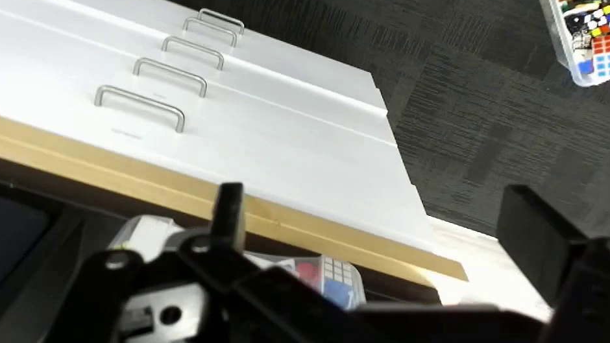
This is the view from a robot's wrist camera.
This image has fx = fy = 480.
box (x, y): (339, 288)
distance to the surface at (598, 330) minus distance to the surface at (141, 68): -63.8cm
